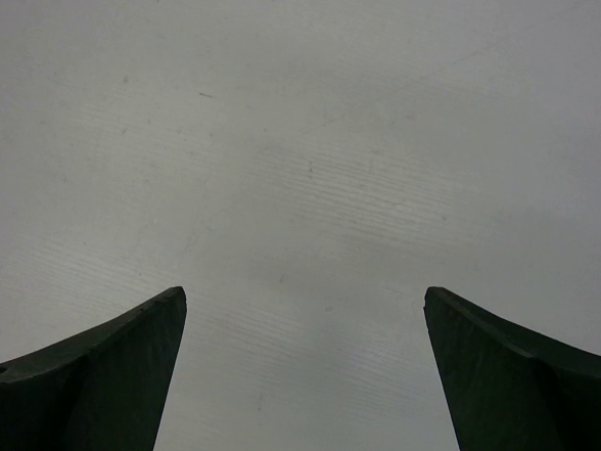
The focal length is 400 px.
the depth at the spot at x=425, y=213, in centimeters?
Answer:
approximately 28.0 cm
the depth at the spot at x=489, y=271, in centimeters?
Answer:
approximately 27.4 cm
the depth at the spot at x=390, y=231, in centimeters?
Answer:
approximately 28.1 cm
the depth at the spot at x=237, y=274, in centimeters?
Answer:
approximately 29.0 cm
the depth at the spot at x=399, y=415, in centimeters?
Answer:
approximately 27.5 cm
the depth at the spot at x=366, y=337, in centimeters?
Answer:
approximately 27.9 cm
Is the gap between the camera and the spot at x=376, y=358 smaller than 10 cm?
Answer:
nope
